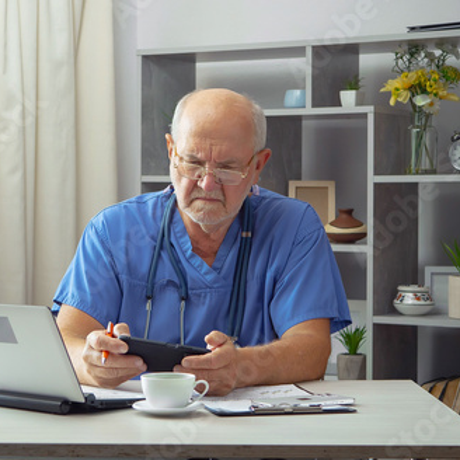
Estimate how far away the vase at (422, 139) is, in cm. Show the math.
Edges: (424, 112), (421, 173)
Actual size ≈ 20.6 cm
Apparent size = √((424 − 421)² + (173 − 112)²) = 61 px
Focal length ≈ 890 px
Depth = focal length × actual size / apparent size = 890 × 20.6 / 61 = 300.6 cm
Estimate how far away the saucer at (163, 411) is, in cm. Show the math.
Edges: (132, 408), (201, 408)
Actual size ≈ 11.4 cm
Apparent size = 201 − 132 = 69 px
Depth = focal length × actual size / apparent size = 890 × 11.4 / 69 = 147.0 cm
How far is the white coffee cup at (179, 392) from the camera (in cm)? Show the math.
Edges: (141, 389), (209, 387)
Actual size ≈ 11.2 cm
Apparent size = √((209 − 141)² + (389 − 387)²) = 68 px
Depth = focal length × actual size / apparent size = 890 × 11.2 / 68 = 146.6 cm
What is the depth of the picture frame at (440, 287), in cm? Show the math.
Edges: (441, 265), (441, 314)
Actual size ≈ 17.2 cm
Apparent size = 314 − 265 = 49 px
Depth = focal length × actual size / apparent size = 890 × 17.2 / 49 = 312.4 cm
